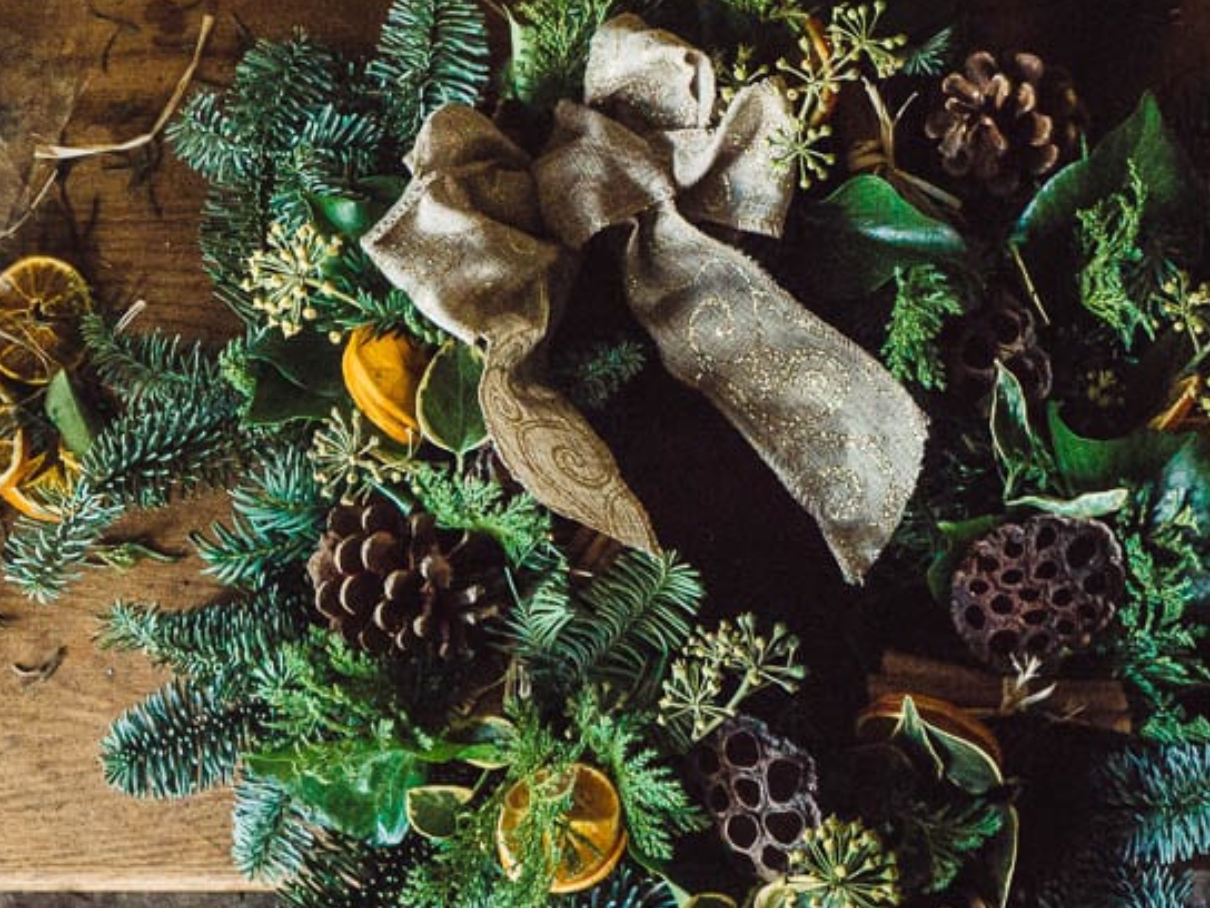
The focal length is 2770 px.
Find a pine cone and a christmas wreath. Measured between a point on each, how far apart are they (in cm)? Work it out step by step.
Pine cone: at (405, 581), depth ≈ 108.5 cm
Christmas wreath: at (639, 688), depth ≈ 105.4 cm
Offset in the image plane ≈ 9.6 cm
Depth offset = 108.5 - 105.4 = 3.1 cm
Straight-line distance = sqrt(offset in the image plane^2 + depth offset^2) = sqrt(9.6^2 + 3.1^2) = 10.1 cm
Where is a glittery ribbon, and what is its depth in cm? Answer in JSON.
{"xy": [675, 290], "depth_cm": 108.4}
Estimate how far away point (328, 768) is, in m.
1.07
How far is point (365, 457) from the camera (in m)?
1.10
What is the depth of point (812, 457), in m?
1.07
